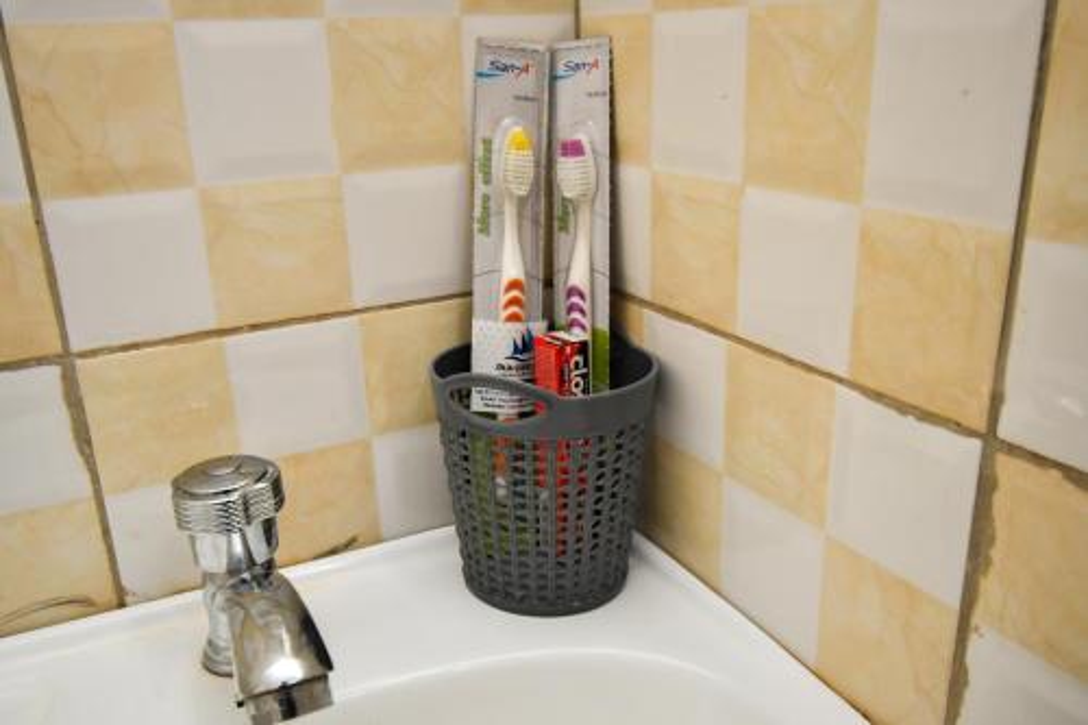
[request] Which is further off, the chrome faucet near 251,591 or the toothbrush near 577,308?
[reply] The toothbrush.
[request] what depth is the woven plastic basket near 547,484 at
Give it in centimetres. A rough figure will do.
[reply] About 59 centimetres.
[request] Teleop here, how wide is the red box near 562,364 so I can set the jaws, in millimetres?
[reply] About 29 millimetres.
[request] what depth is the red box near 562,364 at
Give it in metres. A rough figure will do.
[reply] About 0.61 metres.
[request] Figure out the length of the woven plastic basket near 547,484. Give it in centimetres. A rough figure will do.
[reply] About 12 centimetres.
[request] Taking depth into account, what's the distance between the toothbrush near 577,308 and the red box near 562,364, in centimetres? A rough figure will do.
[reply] About 4 centimetres.
